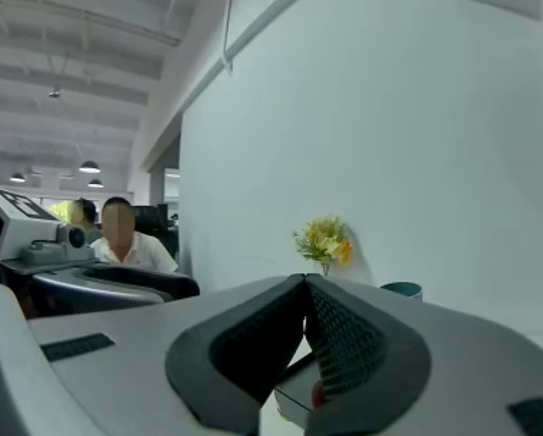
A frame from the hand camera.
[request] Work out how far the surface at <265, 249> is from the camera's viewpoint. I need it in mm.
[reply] About 975 mm.
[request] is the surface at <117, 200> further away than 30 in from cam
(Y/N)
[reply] Y
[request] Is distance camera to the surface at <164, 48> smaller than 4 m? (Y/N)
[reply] Y
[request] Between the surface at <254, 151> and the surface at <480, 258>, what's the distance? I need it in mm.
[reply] I get 929 mm.
